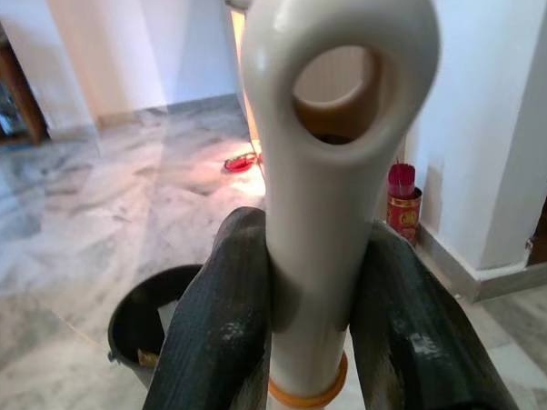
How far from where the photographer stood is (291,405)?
0.10 meters

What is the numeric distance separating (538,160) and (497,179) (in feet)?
0.29

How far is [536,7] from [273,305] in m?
0.86

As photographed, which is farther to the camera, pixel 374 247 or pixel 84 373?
pixel 84 373

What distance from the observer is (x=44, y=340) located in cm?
110.1

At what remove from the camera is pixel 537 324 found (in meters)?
0.92

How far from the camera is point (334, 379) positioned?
0.10 m

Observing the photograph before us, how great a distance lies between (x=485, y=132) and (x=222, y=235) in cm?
93.2

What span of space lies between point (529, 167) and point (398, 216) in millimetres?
386

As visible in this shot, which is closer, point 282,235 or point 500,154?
point 282,235

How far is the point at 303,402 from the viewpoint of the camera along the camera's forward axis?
101 millimetres

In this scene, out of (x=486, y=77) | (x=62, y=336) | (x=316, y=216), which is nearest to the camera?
(x=316, y=216)

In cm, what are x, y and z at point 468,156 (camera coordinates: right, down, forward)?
(48.7, -12.0, 91.1)

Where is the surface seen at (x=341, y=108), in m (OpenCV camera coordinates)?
(0.012, -0.017, 0.064)

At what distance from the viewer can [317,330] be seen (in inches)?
3.24

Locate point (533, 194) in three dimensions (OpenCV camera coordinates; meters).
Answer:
(0.607, -0.026, 0.849)

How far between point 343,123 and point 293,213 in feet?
0.06

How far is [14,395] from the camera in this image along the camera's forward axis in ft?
3.13

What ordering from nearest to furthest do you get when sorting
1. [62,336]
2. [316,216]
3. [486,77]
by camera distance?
1. [316,216]
2. [486,77]
3. [62,336]

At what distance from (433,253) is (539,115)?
1.702ft

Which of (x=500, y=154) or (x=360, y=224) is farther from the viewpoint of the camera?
(x=500, y=154)

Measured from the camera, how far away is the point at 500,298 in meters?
1.00

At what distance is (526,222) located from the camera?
0.89m
